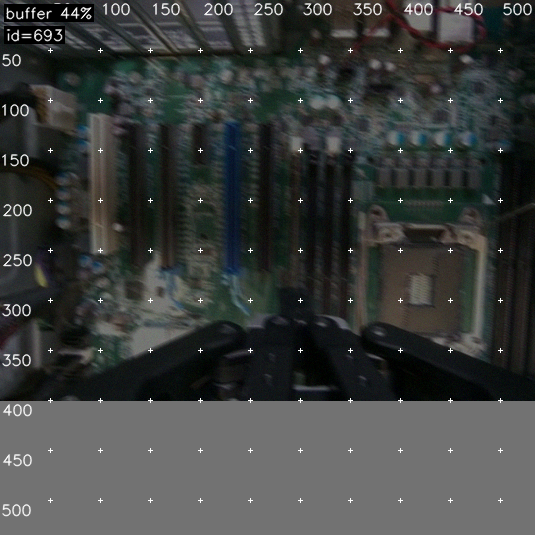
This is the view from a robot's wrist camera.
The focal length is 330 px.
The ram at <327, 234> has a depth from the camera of 20.0 cm.
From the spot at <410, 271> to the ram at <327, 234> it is 5.5 cm.
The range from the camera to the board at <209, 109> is 20.3 cm.
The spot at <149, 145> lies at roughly 20.6 cm from the camera.
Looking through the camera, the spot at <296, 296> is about 14.4 cm away.
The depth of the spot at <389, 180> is 19.5 cm.
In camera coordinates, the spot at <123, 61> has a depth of 20.4 cm.
